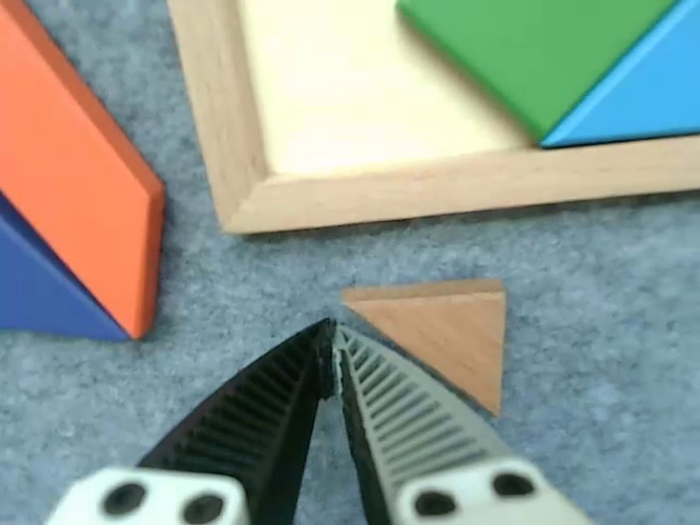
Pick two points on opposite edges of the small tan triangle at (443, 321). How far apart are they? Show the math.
True span ~ 2.2 cm
Opposite edges: (416, 358), (474, 279)
Apparent span = sqrt((474 - 416)**2 + (358 - 279)**2) = 98 px
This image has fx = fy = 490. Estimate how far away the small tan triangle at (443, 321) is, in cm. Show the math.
Distance from the camera = focal length * true span / apparent span = 490 * 2.2 / 98 = 11.0 cm
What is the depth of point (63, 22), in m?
0.093
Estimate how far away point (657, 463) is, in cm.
12.9
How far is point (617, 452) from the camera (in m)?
0.128
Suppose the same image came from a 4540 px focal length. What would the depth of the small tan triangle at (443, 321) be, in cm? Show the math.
Distance from the camera = focal length * true span / apparent span = 4540 * 2.2 / 98 = 101.9 cm
